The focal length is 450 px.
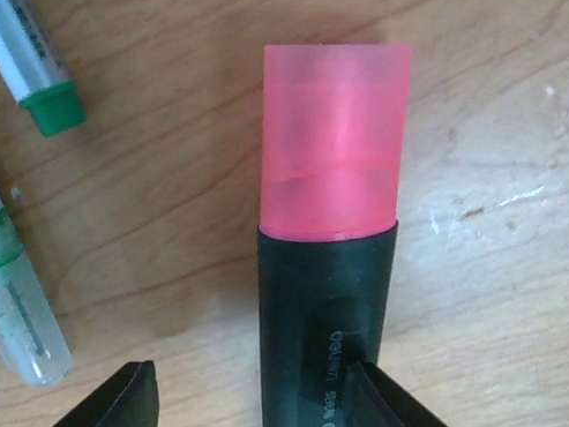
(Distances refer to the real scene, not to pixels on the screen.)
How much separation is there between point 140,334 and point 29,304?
0.086 feet

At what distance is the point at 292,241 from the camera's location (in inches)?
3.20

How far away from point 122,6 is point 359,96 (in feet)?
0.154

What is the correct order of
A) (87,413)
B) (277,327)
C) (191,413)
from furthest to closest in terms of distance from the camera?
(191,413) → (277,327) → (87,413)

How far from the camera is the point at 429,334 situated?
109 mm

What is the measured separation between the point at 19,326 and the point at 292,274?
6.2cm

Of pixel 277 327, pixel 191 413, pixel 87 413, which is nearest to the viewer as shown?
pixel 87 413

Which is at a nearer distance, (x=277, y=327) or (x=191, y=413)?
(x=277, y=327)

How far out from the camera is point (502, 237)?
0.332 ft

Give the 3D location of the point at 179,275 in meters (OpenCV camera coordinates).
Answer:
(-0.024, 0.014, 0.102)

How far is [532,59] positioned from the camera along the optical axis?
8.9 cm

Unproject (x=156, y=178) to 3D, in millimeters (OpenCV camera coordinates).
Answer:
(-27, -7, 94)

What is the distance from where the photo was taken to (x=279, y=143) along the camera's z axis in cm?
7.9

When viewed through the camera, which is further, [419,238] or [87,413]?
[419,238]

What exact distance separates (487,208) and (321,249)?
41mm

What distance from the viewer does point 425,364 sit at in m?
0.112

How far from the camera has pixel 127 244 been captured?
99mm

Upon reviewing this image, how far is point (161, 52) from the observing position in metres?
0.086

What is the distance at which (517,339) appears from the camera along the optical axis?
110 millimetres

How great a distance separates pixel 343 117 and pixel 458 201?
1.50 inches

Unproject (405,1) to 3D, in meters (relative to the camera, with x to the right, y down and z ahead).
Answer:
(0.022, -0.038, 0.085)

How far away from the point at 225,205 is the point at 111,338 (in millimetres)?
45

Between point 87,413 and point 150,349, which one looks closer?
point 87,413
